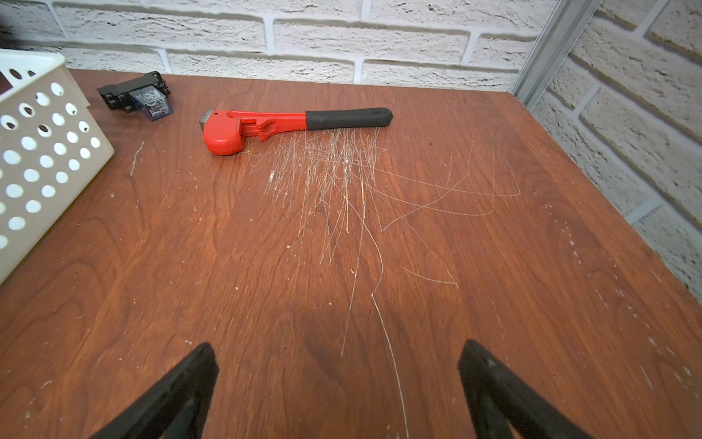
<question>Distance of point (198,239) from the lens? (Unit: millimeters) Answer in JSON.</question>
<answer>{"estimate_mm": 193}</answer>
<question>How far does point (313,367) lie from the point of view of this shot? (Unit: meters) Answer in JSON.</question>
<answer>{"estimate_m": 0.144}</answer>
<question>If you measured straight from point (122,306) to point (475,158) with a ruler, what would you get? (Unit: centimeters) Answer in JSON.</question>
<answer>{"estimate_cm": 33.3}</answer>
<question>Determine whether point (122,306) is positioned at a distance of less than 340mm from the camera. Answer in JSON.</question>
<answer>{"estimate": true}</answer>
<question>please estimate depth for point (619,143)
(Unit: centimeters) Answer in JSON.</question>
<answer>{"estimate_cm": 29.3}</answer>
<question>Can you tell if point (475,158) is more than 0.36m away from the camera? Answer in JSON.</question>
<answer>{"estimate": false}</answer>
